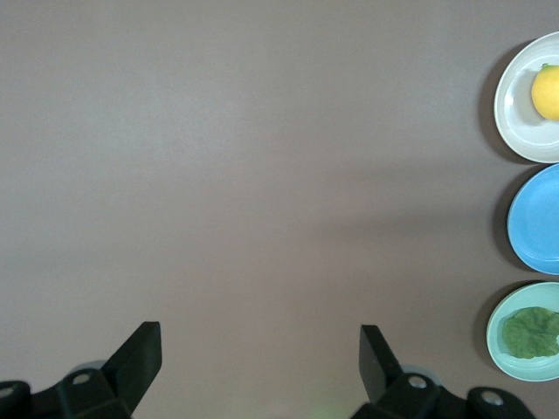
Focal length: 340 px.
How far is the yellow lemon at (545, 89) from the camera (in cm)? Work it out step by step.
True size ≈ 8.0 cm
Opposite edges: (545, 64), (545, 118)
Size in pixels = 118 - 64 = 54 px
Distance = focal length × true size / size in pixels = 340 × 8.0 / 54 = 50.4 cm
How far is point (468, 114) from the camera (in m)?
0.55
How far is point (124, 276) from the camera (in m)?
0.62
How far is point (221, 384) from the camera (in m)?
0.66
